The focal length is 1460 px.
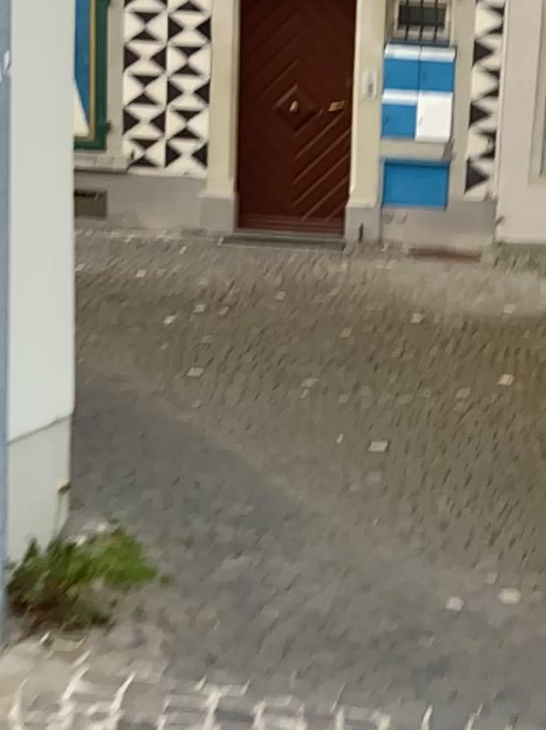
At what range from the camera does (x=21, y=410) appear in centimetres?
406

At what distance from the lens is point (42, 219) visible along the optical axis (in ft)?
13.5

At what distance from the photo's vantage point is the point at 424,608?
169 inches

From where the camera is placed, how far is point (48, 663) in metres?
3.57

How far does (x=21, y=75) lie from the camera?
395 centimetres

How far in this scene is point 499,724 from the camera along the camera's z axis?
3467 mm
